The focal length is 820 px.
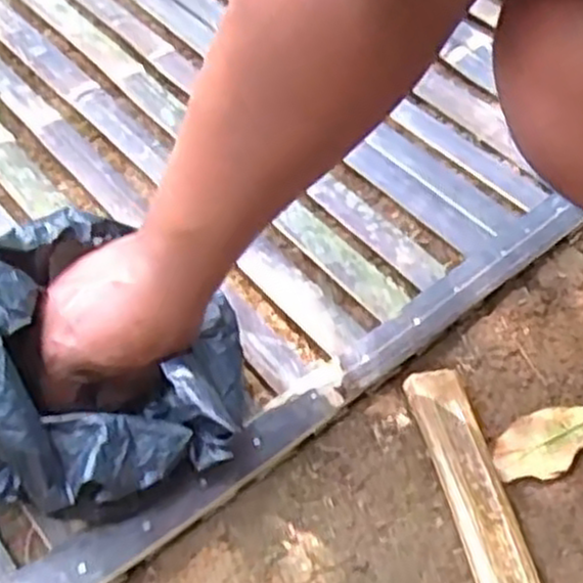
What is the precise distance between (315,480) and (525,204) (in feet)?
0.933

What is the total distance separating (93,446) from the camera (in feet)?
1.454

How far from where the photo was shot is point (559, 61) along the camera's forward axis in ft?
0.942

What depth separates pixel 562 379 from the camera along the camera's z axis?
0.565 meters

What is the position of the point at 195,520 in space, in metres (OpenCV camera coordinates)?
(-0.056, 0.135, 0.495)

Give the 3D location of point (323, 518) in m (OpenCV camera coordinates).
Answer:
(0.021, 0.138, 0.506)

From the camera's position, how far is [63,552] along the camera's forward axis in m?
0.478

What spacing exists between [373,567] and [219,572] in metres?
0.090

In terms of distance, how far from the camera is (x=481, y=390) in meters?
0.561

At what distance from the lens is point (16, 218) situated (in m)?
0.666

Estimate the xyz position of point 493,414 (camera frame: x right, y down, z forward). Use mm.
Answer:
(137, 82, 551)

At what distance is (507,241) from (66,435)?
34.9 centimetres

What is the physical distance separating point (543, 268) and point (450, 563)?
9.35 inches

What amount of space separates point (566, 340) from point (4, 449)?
0.380 meters

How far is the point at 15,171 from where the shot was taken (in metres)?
0.678

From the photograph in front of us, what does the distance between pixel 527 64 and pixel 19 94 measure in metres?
0.557

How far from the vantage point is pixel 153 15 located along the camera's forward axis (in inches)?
32.01

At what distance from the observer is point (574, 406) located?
551mm
